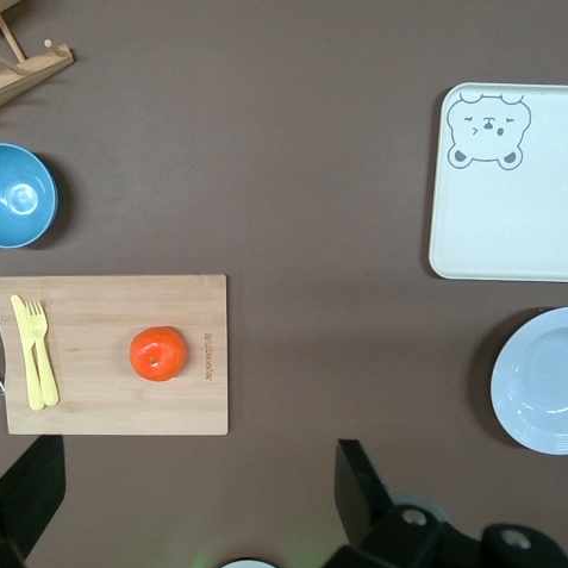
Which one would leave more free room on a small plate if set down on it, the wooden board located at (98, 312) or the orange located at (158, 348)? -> The orange
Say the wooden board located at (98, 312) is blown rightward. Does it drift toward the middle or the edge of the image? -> The middle
